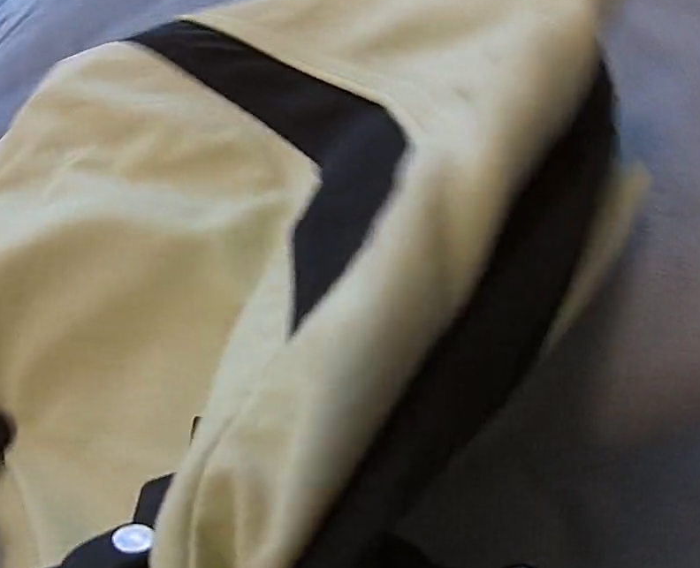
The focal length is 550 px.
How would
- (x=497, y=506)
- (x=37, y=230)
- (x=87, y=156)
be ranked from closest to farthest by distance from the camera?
(x=497, y=506) < (x=37, y=230) < (x=87, y=156)

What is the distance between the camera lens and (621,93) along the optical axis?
0.172 metres

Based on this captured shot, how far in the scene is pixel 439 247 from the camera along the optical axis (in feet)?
0.325

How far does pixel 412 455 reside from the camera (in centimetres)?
9.0

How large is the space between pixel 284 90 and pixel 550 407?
13.2 centimetres

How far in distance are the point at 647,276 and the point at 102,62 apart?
0.764ft

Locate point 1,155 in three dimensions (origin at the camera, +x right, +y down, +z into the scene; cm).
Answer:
(-15.8, -6.1, 20.5)

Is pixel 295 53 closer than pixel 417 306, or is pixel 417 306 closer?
pixel 417 306

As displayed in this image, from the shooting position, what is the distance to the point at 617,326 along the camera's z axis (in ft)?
0.472

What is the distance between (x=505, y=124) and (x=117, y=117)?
0.157m

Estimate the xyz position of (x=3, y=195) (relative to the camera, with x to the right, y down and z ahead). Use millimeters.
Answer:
(-147, -39, 195)

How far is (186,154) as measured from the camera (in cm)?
17.9

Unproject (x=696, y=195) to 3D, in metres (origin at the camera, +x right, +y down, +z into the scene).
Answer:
(0.114, -0.028, 0.147)

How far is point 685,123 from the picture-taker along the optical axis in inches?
6.16

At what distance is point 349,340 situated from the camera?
92 mm

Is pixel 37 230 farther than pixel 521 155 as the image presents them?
Yes

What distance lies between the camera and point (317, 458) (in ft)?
0.278

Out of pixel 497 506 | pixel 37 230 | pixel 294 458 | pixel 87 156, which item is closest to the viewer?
pixel 294 458

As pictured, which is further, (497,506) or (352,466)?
(497,506)

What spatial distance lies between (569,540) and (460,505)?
3.4 cm

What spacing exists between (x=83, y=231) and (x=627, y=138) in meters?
0.190

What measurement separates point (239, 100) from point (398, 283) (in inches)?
4.67

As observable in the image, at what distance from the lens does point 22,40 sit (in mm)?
470
